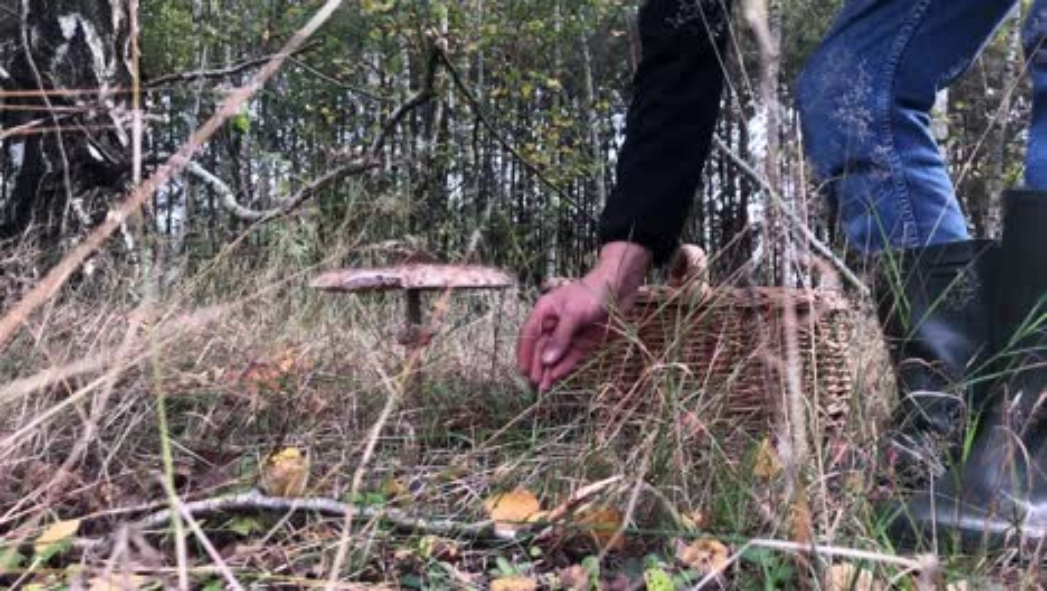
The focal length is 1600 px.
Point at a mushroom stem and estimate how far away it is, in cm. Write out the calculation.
Position in the image: (414, 339)
Edge pixels: (414, 289), (414, 395)
Size in pixels = 395 - 289 = 106 px
Real size: about 11.9 cm
Distance = focal length * real size / size in pixels = 1600 * 11.9 / 106 = 179.6 cm
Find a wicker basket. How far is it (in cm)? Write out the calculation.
Position in the image: (721, 357)
Edge pixels: (569, 381), (846, 348)
Size in pixels = sqrt((846 - 569)^2 + (381 - 348)^2) = 279 px
Real size: about 30.9 cm
Distance = focal length * real size / size in pixels = 1600 * 30.9 / 279 = 177.2 cm
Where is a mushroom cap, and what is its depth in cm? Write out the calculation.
Position in the image: (414, 278)
Edge pixels: (314, 280), (508, 276)
Size in pixels = sqrt((508 - 314)^2 + (280 - 276)^2) = 194 px
Real size: about 22.5 cm
Distance = focal length * real size / size in pixels = 1600 * 22.5 / 194 = 185.6 cm
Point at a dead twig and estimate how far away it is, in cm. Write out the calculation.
Position in the image: (323, 509)
Edge pixels: (135, 522), (493, 522)
Size in pixels = 493 - 135 = 358 px
Real size: about 30.7 cm
Distance = focal length * real size / size in pixels = 1600 * 30.7 / 358 = 137.2 cm
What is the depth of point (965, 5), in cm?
165.9
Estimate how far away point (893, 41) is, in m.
1.663
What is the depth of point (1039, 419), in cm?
142.6
